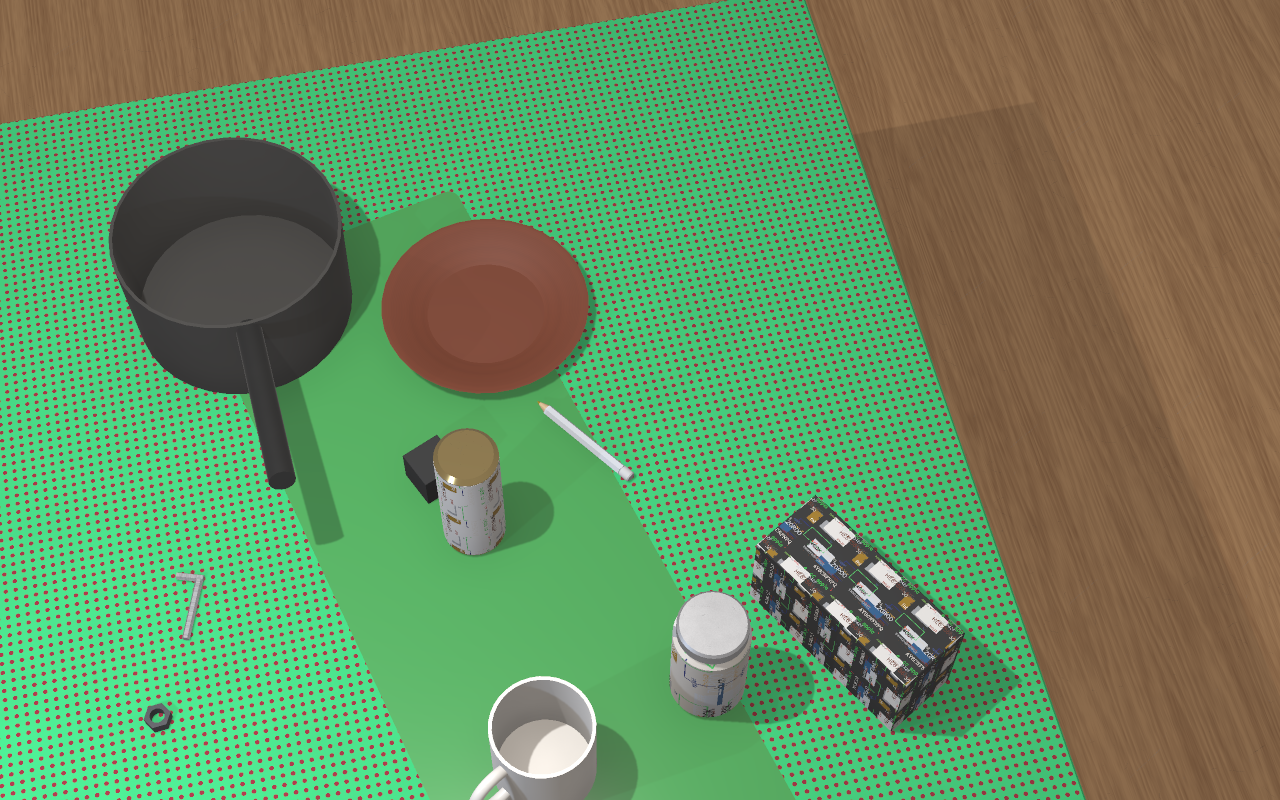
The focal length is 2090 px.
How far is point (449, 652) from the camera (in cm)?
173.5
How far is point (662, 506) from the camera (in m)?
1.806
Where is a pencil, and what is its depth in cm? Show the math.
Position in the image: (587, 441)
Opposite edges: (537, 401), (631, 477)
Span in pixels = sqrt((631 - 537)**2 + (477 - 401)**2) = 121 px
Real span ~ 11.1 cm
Depth = focal length * real span / span in pixels = 2090 * 11.1 / 121 = 191.7 cm
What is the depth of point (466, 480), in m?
1.666
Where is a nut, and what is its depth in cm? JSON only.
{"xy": [155, 711], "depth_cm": 170.0}
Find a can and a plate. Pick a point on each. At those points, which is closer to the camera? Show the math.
Can: at (470, 491), depth ~ 167.5 cm
Plate: at (485, 306), depth ~ 190.1 cm
Compare the depths: 167.5 < 190.1
Answer: can
